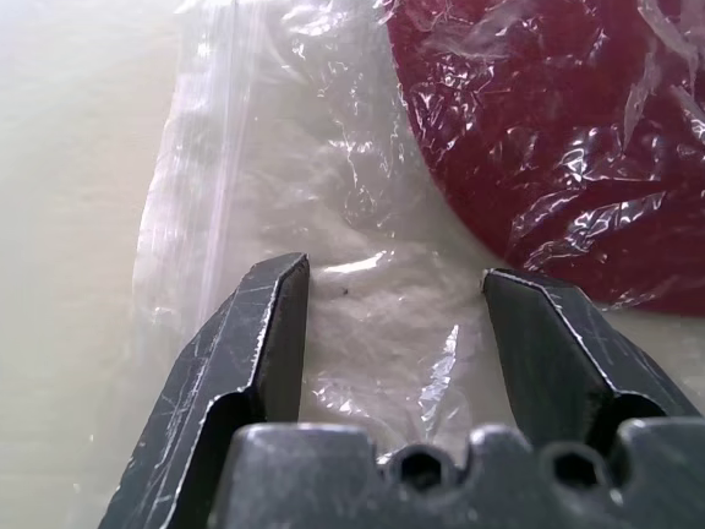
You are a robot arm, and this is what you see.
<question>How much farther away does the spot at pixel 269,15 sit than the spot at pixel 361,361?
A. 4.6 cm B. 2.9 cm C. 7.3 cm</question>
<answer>B. 2.9 cm</answer>
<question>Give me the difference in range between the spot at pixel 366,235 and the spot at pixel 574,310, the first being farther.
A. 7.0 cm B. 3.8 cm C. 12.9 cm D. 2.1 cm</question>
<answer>B. 3.8 cm</answer>
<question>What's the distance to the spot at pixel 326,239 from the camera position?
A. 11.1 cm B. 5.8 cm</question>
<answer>A. 11.1 cm</answer>
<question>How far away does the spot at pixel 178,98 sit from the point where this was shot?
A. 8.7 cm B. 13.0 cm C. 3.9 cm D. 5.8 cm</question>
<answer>B. 13.0 cm</answer>
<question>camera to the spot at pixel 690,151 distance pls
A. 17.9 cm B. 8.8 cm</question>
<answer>B. 8.8 cm</answer>
